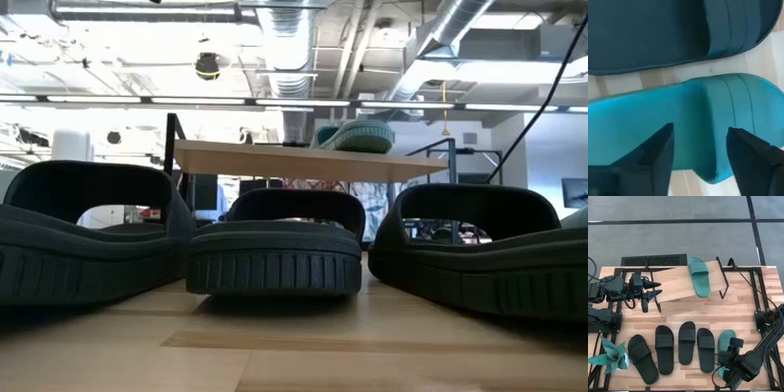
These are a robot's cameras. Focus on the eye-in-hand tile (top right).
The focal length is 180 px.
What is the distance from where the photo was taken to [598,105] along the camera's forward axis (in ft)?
0.528

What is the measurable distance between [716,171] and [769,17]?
18.0 centimetres

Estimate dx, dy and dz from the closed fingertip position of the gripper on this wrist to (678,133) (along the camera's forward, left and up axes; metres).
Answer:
(0.072, 0.017, -0.017)

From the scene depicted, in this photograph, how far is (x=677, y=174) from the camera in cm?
22.4

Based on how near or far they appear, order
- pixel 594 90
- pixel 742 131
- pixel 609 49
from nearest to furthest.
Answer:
pixel 742 131 → pixel 609 49 → pixel 594 90

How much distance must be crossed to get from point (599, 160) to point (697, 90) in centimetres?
11.4

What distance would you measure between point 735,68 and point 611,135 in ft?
0.550

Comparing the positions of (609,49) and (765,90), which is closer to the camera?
(609,49)

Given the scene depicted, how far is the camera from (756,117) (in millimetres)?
178

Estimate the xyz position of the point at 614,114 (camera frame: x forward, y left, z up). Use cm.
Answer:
(16.7, 6.8, -1.6)

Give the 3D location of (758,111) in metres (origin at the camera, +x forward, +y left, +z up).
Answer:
(0.180, -0.074, -0.014)

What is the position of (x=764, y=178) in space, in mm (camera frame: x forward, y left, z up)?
(64, -28, -29)

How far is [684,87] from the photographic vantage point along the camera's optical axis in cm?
17.4

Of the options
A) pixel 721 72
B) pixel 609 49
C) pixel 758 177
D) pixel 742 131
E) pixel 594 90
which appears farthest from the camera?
pixel 721 72

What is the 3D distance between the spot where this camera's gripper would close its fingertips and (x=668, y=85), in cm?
8.1

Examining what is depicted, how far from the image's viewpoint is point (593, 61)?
0.522 feet

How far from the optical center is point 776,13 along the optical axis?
205 millimetres

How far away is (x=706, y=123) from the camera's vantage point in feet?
0.540

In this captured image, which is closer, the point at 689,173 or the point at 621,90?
the point at 621,90

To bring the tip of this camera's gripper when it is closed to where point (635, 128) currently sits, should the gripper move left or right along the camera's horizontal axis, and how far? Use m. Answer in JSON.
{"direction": "left", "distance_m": 0.060}

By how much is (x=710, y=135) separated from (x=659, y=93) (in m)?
0.064

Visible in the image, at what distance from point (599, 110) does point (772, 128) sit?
0.606 feet

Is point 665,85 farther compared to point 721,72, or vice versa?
point 721,72

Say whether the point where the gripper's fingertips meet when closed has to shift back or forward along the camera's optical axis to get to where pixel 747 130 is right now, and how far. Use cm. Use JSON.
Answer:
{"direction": "forward", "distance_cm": 6.3}

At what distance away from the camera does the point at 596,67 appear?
0.160m

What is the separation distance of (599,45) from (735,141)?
0.144 m

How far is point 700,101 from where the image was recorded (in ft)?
0.552
